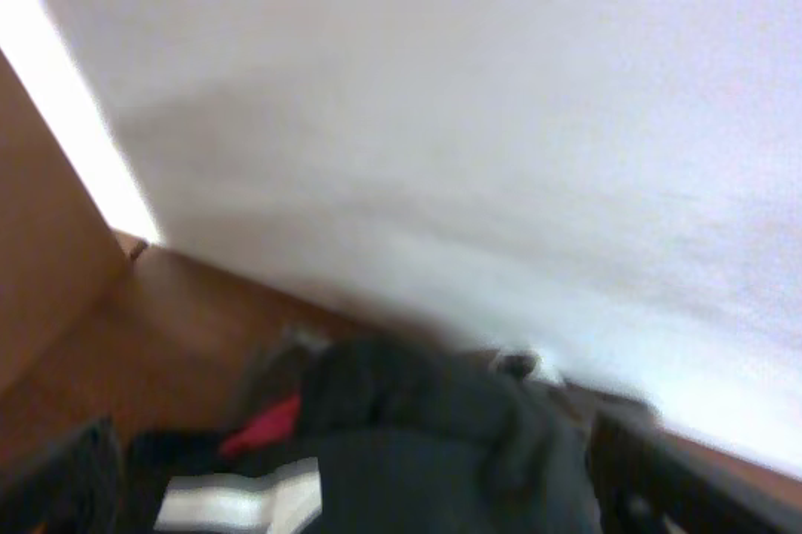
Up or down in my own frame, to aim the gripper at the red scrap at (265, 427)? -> down
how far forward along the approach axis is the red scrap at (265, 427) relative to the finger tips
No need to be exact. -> 11 cm
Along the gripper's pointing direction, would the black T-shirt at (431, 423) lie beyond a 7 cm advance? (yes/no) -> yes
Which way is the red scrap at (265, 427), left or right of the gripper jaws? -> left
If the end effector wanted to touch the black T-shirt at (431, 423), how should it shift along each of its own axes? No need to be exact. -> right: 4 cm, down: 10 cm, forward: 10 cm
